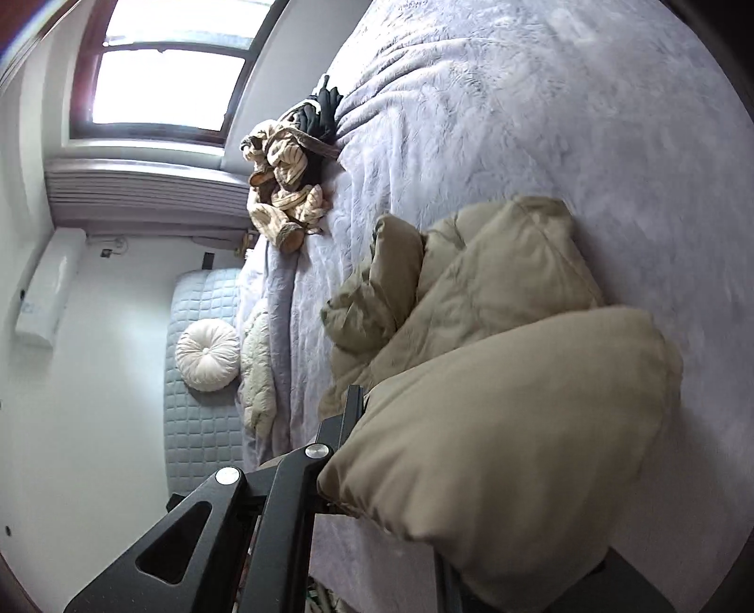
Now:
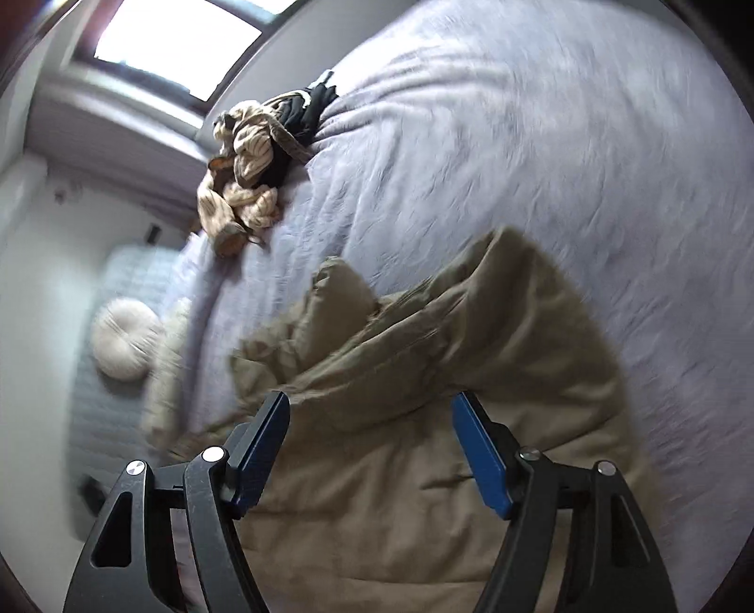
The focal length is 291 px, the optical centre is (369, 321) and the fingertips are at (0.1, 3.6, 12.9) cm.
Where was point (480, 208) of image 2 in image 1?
[472, 152]
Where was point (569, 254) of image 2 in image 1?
[533, 165]
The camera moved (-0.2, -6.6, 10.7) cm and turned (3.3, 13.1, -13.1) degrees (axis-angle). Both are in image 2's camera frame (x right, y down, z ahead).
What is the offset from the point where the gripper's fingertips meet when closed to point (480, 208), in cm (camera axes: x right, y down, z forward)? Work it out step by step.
Match in image 1: (472, 152)
Lens distortion: too large to triangulate
Depth ≈ 24.1 cm
Right of the camera ≈ 10.4 cm
Down from the camera ≈ -10.5 cm
Offset = (right, down, depth) − fingertips = (10.4, -10.5, 24.1) − (0.1, 3.6, 12.9) = (10.3, -14.1, 11.2) cm
Is that point where the fingertips would close? no
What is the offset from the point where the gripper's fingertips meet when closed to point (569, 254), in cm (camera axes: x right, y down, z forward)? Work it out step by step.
Match in image 1: (533, 165)
Lens distortion: too large to triangulate
Depth ≈ 17.4 cm
Right of the camera ≈ 14.9 cm
Down from the camera ≈ -5.0 cm
Offset = (right, down, depth) − fingertips = (14.9, -5.0, 17.4) − (0.1, 3.6, 12.9) = (14.8, -8.6, 4.5) cm
Is that point where the fingertips would close? no
